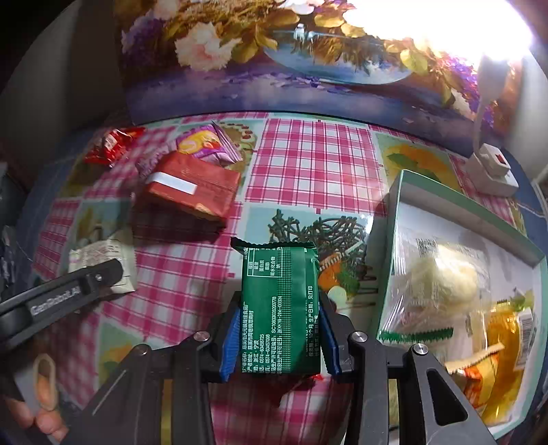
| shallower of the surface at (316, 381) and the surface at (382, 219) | The surface at (316, 381) |
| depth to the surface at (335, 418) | 10.4 cm |
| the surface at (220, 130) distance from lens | 18.1 cm |
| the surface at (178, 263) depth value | 15.5 cm |
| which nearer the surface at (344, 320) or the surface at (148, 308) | The surface at (344, 320) |
